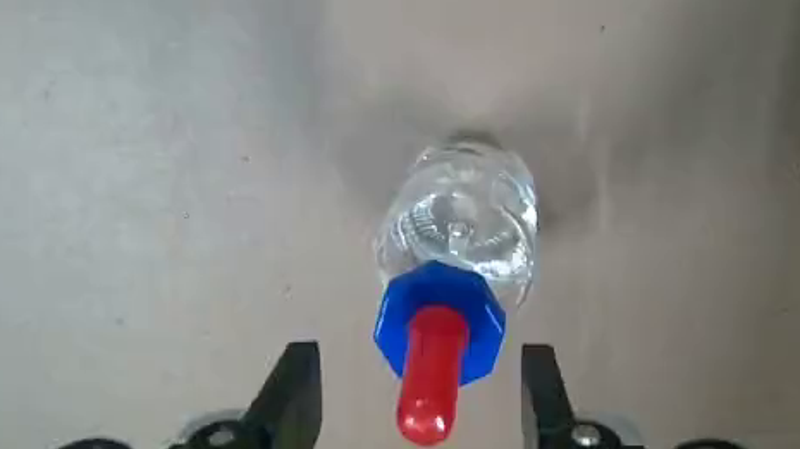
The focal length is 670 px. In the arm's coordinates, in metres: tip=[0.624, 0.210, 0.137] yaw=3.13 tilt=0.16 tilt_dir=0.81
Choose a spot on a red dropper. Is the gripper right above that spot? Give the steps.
Red dropper: pixel (436, 329)
Going straight down, the gripper lands at: (423, 372)
Gap right in the picture ≈ 0.001 m
Gap up in the picture ≈ 0.003 m
Picture right, in the arm's axes = (cos(yaw), sin(yaw)) = (cos(3.13), sin(3.13)) = (-1.000, 0.012)
Picture up, in the arm's axes = (-sin(yaw), cos(yaw)) = (-0.012, -1.000)
Move = gap right * picture right + gap up * picture up = 0.001 * (-1.000, 0.012) + 0.003 * (-0.012, -1.000) = (-0.001, -0.003) m
Target = tip + move = (0.624, 0.210) + (-0.001, -0.003) = (0.623, 0.207) m
Length of the move = sqrt((-0.001)^2 + (-0.003)^2) = 0.003 m
Lined up (within 0.02 m)? 0.003 < 0.02, so yes
